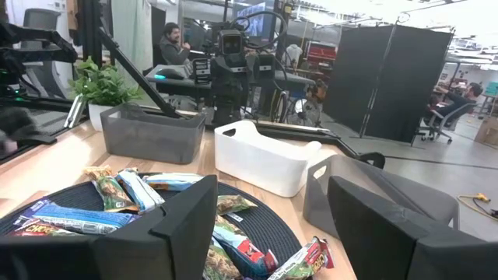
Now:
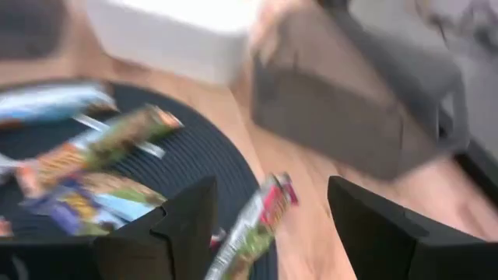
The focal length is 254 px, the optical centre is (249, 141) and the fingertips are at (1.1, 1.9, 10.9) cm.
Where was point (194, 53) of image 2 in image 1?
[272, 171]
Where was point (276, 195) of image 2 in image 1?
[317, 248]
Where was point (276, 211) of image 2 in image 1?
[316, 260]
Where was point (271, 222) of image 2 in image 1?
[312, 263]
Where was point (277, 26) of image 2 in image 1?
[323, 160]
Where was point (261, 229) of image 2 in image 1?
[305, 264]
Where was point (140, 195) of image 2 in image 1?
[232, 229]
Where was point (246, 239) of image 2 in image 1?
[294, 268]
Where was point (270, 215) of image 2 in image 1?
[312, 259]
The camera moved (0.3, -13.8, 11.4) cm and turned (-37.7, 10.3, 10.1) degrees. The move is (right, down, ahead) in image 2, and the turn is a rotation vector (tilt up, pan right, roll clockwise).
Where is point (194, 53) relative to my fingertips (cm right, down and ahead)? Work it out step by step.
Same point in image 1: (272, 171)
Lens distortion: small
With the camera's turn undone = (272, 171) rotated by (37.7, -10.3, -10.1) degrees = (213, -12)
Parallax in y = -12 - 53 = -65 px
Pixels from centre = -12 - 141 = -153 px
Depth = (focal length * move down - pixels from centre * move ahead) / parallax = (254 * (-13.8) - (-153) * 11.4) / (-65) = (-3505.2 - (-1744.2)) / (-65) = -1761 / (-65) = 27.1 cm
Right of the camera = (x - centre x) * depth / focal length = (194 - 249) * 27.1 / 254 = -5.9 cm
Down from the camera = (y - centre y) * depth / focal length = (53 - 141) * 27.1 / 254 = -9.4 cm
Offset = (right, down, depth) - fingertips = (-5.9, -9.4, 27.1) - (1.1, 1.9, 10.9) = (-7.0, -11.3, 16.2) cm
Between the fingers? no
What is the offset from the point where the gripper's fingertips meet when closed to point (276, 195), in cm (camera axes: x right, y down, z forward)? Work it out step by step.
Same point in image 1: (317, 248)
Lens distortion: small
With the camera's turn undone = (317, 248) rotated by (37.7, -10.3, -10.1) degrees = (269, 65)
Parallax in y = 65 - 195 = -130 px
Pixels from centre = 65 - 141 = -76 px
Depth = (focal length * move down - pixels from centre * move ahead) / parallax = (254 * (-13.8) - (-76) * 11.4) / (-130) = (-3505.2 - (-866.4)) / (-130) = -2638.8 / (-130) = 20.3 cm
Right of the camera = (x - centre x) * depth / focal length = (276 - 249) * 20.3 / 254 = 2.2 cm
Down from the camera = (y - centre y) * depth / focal length = (195 - 141) * 20.3 / 254 = 4.3 cm
Offset = (right, down, depth) - fingertips = (2.2, 4.3, 20.3) - (1.1, 1.9, 10.9) = (1.1, 2.4, 9.4) cm
Between the fingers? no
